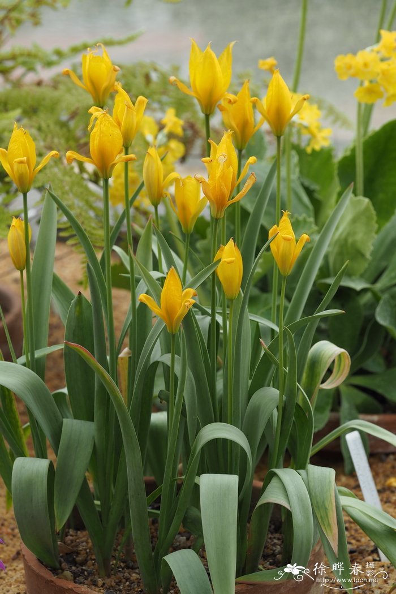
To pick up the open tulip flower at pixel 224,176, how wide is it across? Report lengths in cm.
3.8 centimetres

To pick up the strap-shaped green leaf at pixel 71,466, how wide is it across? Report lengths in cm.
2.0 centimetres

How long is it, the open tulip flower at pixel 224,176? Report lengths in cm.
5.7 centimetres

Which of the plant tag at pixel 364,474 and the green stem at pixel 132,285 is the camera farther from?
The plant tag

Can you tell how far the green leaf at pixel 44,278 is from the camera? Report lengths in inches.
31.3 inches

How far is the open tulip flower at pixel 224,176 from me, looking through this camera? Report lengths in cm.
66.9 centimetres

